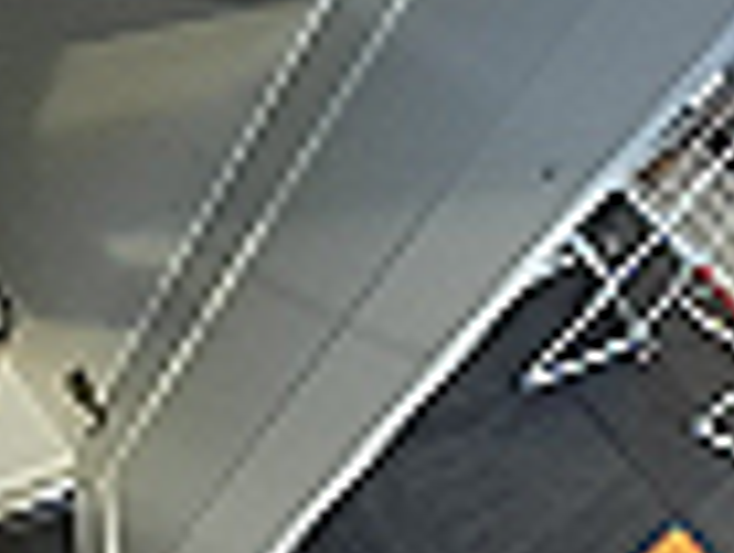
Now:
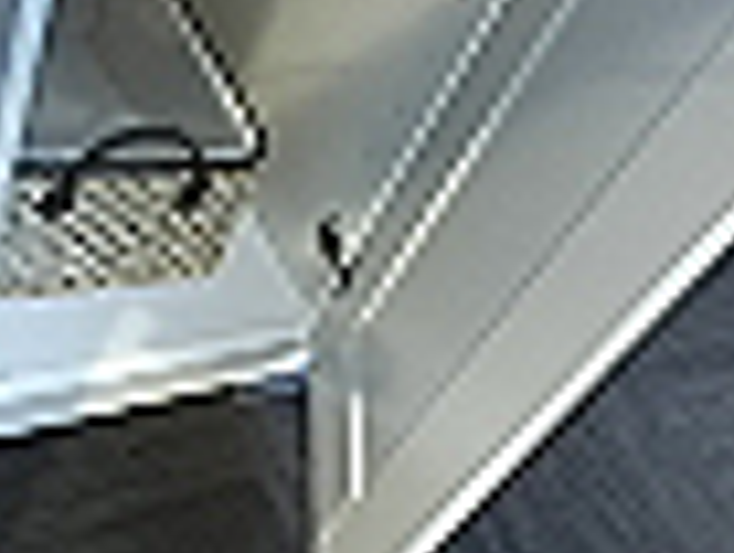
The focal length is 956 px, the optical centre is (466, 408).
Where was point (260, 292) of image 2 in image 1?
[18, 432]
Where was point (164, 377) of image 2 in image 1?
out of view
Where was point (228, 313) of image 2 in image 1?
out of view
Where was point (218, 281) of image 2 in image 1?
out of view
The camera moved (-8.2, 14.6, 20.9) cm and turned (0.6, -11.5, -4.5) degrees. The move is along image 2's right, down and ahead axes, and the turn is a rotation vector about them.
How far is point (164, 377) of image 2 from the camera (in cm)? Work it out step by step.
In image 1: out of view, so can't triangulate
Estimated depth: about 102.5 cm
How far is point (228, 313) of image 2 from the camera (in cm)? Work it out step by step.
In image 1: out of view, so can't triangulate
Estimated depth: about 107.0 cm
